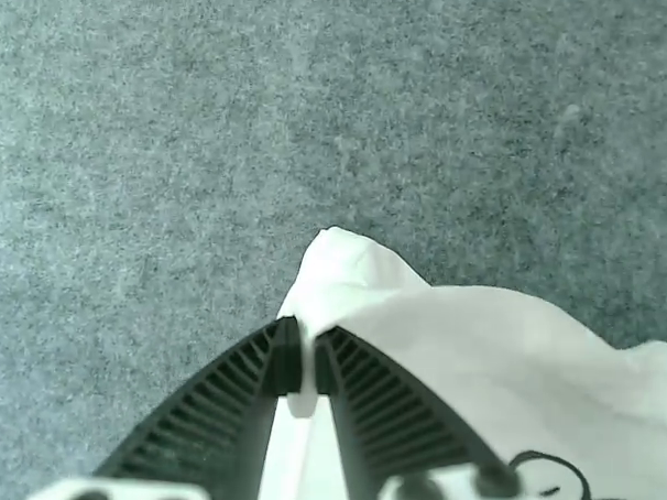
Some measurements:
Q1. How far into the scene is the spot at (658, 213), counting from the camera?
Options: 1.6 inches | 4.8 inches | 2.8 inches | 8.4 inches
A1. 8.4 inches

Q2. Can you measure the spot at (123, 372) to the spot at (178, 361)?
Options: 0.2 inches | 0.5 inches | 0.9 inches | 0.1 inches
A2. 0.9 inches

Q3. For this image, determine the depth of the spot at (123, 372).
Options: 8.4 inches | 13.4 inches
A3. 8.4 inches

Q4. What's the spatial distance between the spot at (597, 85) and the spot at (134, 161)?
Options: 5.8 inches | 8.3 inches
A4. 8.3 inches

Q5. i need the depth for the spot at (551, 19)
Options: 25.9 inches | 9.0 inches | 15.2 inches
A5. 9.0 inches

Q6. How far do you reckon the spot at (658, 213) is from the spot at (551, 19)?
Options: 7.0 inches | 2.2 inches | 12.6 inches | 3.9 inches
A6. 3.9 inches

Q7. Guess how far the spot at (178, 361) is from the lens.
Options: 13.9 inches | 8.3 inches | 23.2 inches | 5.0 inches
A7. 8.3 inches

